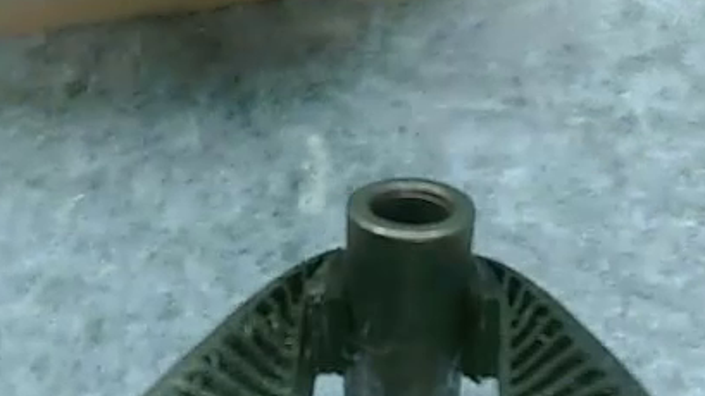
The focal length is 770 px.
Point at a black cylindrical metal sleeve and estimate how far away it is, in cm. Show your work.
Pixel: (411, 271)
Edge pixels: (350, 309), (469, 309)
Size in pixels = 469 - 350 = 119 px
Physical size ≈ 1.7 cm
Distance = focal length × physical size / size in pixels = 770 × 1.7 / 119 = 11.0 cm
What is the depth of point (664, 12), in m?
0.182
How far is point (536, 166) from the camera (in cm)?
17.9
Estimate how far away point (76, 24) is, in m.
0.211
